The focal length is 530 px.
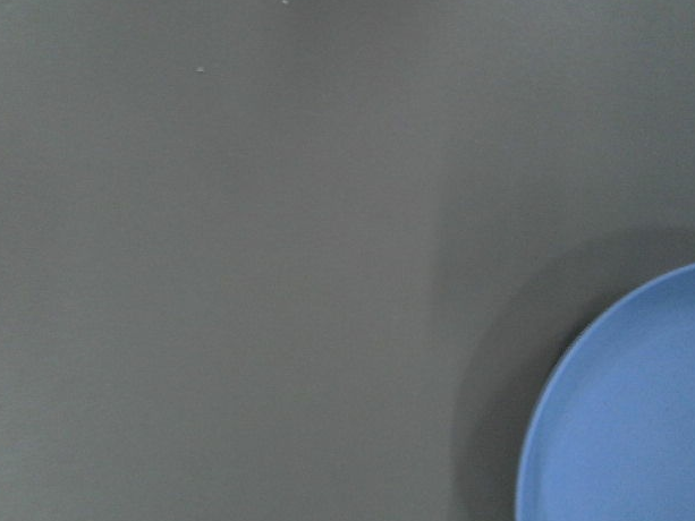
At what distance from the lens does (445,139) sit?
0.271 meters

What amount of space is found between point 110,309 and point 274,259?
82 mm

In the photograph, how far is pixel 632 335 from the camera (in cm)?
27.2

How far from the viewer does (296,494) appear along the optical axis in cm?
26.6

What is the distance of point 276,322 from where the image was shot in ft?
0.865

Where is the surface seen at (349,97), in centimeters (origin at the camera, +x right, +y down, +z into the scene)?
(0.1, -8.2, 26.6)

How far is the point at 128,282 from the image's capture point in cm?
25.6

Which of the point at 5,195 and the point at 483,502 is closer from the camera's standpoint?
the point at 5,195

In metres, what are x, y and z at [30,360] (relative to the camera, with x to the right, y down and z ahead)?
(-0.152, 0.048, 0.252)

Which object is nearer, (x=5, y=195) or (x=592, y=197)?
(x=5, y=195)

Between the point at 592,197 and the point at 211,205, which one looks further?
the point at 592,197

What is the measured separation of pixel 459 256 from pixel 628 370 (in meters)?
0.106

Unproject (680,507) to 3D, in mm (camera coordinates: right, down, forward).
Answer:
(176, 131, 276)

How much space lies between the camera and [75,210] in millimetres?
253

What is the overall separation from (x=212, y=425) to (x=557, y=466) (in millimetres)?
176

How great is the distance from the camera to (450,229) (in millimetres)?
272

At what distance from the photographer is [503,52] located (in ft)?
0.899

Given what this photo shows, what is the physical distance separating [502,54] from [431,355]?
160 mm

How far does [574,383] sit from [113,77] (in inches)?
10.75

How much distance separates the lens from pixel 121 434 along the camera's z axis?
257mm

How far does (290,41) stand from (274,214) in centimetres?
8.7
